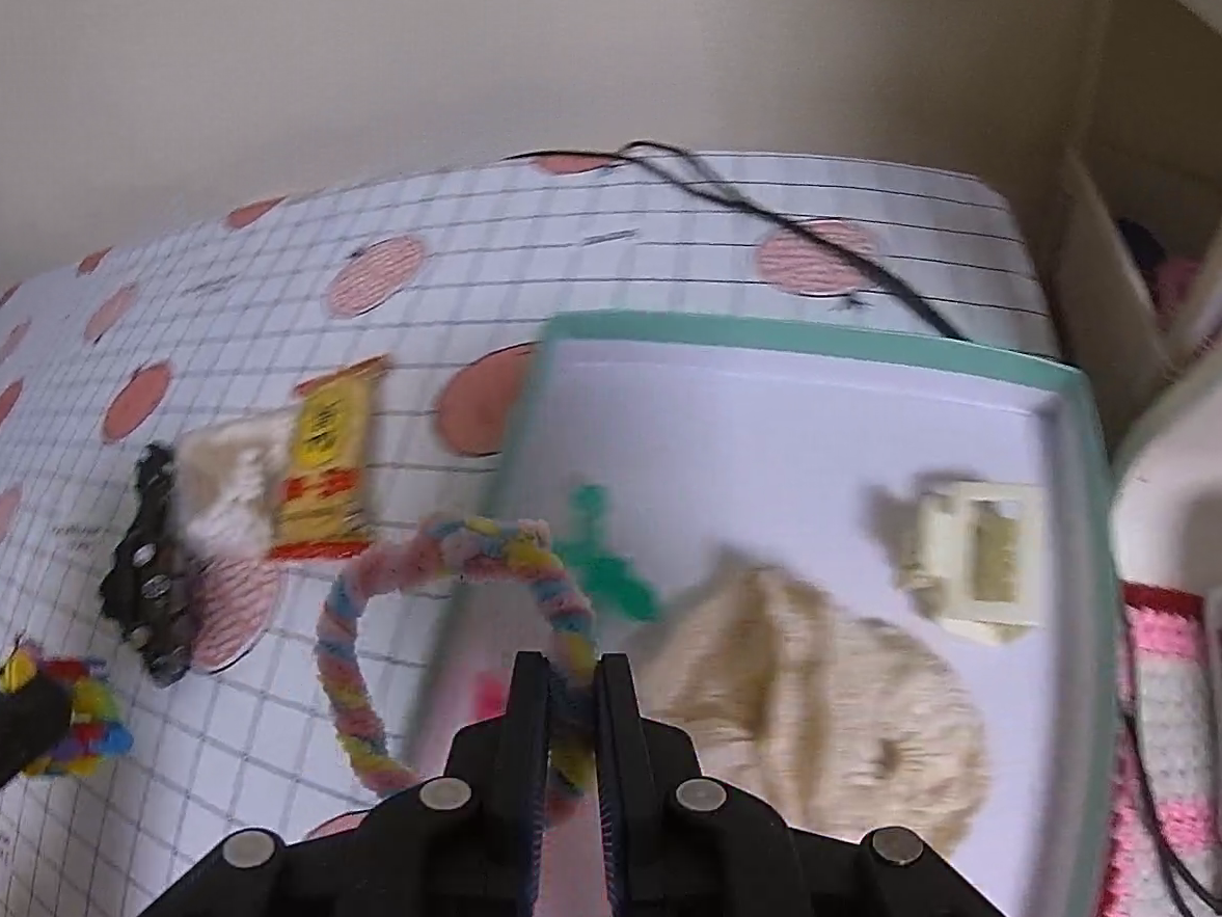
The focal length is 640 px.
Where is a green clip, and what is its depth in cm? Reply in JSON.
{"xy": [604, 566], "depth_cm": 22.1}
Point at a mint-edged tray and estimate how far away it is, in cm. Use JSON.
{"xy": [810, 336], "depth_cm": 23.8}
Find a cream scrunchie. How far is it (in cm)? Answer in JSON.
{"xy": [821, 704], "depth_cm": 15.9}
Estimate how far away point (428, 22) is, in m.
0.363
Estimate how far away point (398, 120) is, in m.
0.448
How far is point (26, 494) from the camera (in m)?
0.377
